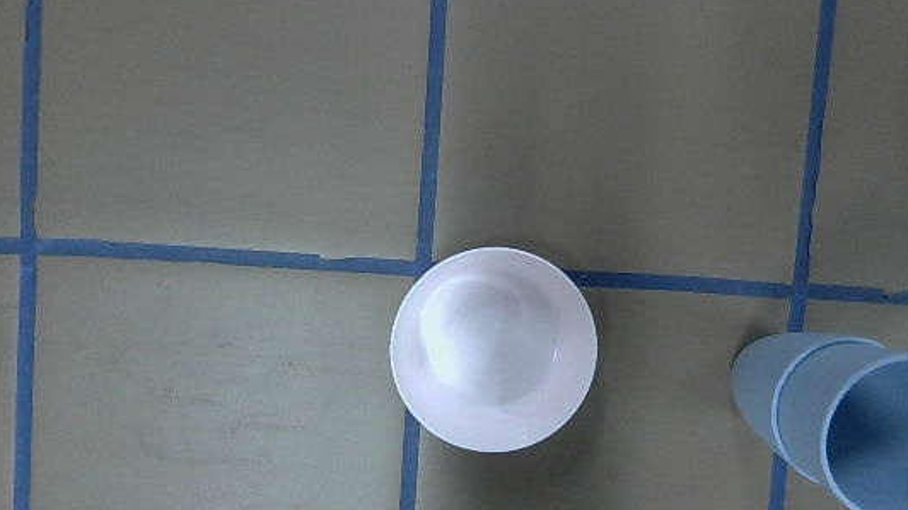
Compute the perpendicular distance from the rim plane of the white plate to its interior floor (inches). Roughly 1.5 inches.
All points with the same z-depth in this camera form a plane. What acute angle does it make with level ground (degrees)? Roughly 2°.
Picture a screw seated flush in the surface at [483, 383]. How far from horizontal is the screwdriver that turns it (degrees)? Roughly 89°.
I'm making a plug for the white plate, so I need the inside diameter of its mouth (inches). Roughly 4.4 inches.
